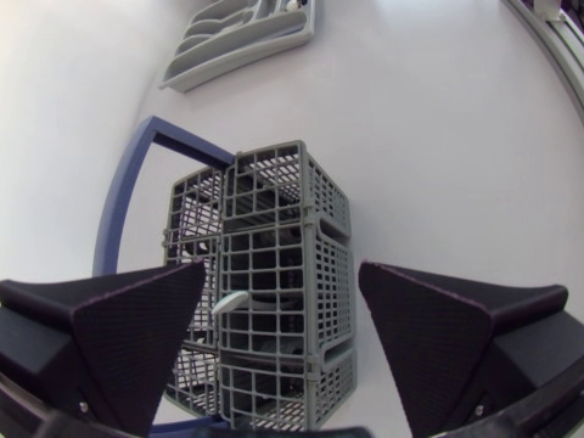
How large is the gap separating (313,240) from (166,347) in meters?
0.123

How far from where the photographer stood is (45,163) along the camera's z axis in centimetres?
41.9

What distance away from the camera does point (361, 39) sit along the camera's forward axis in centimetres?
34.8

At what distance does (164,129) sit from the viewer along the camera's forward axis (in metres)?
0.161

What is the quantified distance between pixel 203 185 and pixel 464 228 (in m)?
0.251

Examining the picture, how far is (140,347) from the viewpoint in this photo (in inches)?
2.25

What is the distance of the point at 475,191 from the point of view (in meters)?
0.234

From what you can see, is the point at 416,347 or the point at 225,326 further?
the point at 225,326

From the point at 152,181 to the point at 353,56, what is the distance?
1.424ft

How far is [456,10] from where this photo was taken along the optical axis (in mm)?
279

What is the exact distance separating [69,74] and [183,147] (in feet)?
2.063

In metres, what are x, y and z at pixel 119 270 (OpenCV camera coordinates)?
(-0.350, 0.113, 0.481)

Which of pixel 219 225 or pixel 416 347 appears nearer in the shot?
pixel 416 347

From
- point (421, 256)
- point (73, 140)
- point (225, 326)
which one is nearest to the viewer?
point (225, 326)

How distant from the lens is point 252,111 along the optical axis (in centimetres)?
41.1

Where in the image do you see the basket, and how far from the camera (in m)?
[270,201], 0.205 m

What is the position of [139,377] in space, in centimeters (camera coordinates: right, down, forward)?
(-3.9, 4.3, 5.6)

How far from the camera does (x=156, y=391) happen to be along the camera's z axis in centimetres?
6.4
